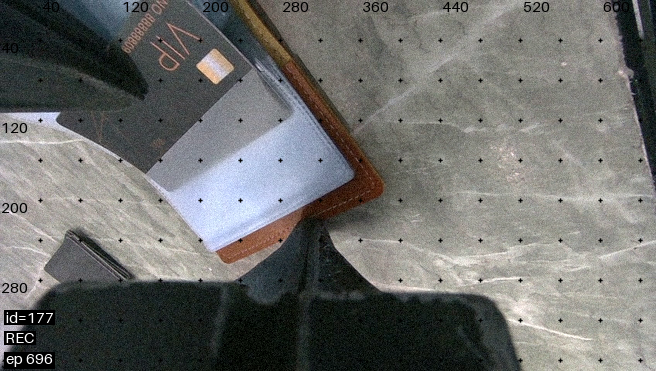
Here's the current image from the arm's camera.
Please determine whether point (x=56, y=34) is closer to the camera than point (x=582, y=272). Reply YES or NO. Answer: YES
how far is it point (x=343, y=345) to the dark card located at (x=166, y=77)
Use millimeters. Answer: 116 mm
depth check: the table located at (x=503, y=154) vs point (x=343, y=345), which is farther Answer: the table located at (x=503, y=154)
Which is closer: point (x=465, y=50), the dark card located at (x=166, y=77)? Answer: point (x=465, y=50)
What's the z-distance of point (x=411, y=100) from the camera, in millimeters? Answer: 106 mm
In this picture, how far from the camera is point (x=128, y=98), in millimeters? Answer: 119 mm
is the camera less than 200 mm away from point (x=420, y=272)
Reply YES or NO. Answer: YES
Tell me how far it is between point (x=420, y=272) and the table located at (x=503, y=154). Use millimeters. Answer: 65 mm
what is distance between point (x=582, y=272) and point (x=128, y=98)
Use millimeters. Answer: 177 mm
